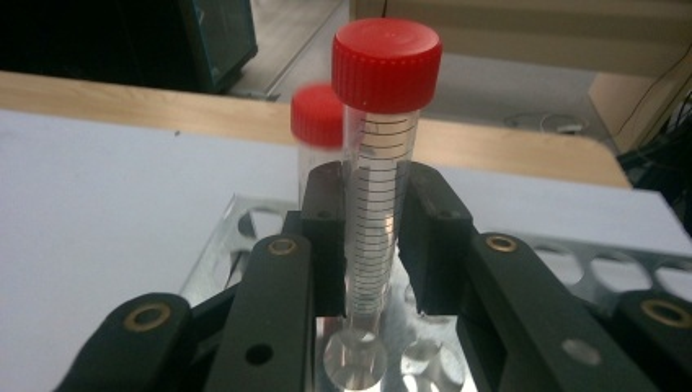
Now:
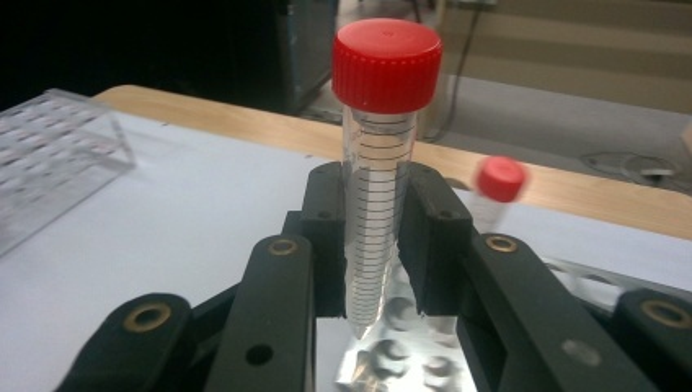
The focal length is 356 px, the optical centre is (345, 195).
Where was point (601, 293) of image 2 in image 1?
hidden
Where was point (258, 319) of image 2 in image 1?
on the gripper
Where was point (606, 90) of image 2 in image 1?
[520, 52]
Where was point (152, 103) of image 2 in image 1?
out of view
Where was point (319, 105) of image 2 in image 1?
[241, 87]
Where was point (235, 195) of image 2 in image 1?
[75, 193]
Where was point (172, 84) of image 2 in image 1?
[60, 73]
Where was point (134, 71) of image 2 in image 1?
[3, 58]
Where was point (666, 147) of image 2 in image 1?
[576, 105]
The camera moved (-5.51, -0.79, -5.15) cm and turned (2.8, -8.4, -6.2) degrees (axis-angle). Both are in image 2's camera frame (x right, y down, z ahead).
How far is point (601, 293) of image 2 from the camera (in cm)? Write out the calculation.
Same point in image 1: hidden, so can't triangulate
Depth ≈ 17.7 cm
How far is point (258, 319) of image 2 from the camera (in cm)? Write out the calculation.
Same point in image 1: it moves with the camera, so can't triangulate
Depth ≈ 5.3 cm
